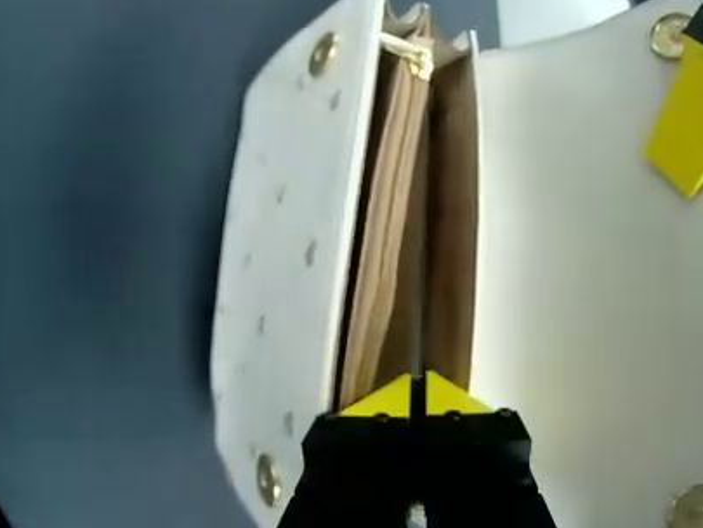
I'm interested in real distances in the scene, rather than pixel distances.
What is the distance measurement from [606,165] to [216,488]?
274mm

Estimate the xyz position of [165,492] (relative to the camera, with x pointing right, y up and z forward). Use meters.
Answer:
(-0.124, -0.144, 0.180)

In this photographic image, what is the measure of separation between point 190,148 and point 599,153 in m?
0.204

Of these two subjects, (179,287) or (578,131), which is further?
(179,287)

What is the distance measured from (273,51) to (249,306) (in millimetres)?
172

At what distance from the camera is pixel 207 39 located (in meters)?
0.190

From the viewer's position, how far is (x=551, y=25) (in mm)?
309

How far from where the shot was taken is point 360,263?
108mm

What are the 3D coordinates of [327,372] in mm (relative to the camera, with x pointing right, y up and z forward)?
(-8, -32, 106)

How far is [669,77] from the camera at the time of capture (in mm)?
71

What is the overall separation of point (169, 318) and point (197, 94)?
13.0 centimetres

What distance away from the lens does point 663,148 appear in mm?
73

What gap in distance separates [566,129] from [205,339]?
0.209 metres

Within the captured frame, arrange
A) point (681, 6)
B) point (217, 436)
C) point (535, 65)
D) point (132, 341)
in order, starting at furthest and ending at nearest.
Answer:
point (217, 436), point (132, 341), point (535, 65), point (681, 6)

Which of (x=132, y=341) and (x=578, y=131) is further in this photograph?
(x=132, y=341)

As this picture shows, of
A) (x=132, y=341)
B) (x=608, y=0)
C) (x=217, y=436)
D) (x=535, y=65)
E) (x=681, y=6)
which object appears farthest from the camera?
(x=608, y=0)

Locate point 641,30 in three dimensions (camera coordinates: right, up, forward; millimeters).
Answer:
(96, 81, 77)

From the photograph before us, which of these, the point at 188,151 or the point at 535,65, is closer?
the point at 535,65

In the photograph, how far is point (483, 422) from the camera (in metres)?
0.072

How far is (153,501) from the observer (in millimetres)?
174

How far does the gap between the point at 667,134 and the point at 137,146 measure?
0.776 ft

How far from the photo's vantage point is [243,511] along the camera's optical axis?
0.209 meters

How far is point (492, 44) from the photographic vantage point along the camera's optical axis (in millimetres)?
363
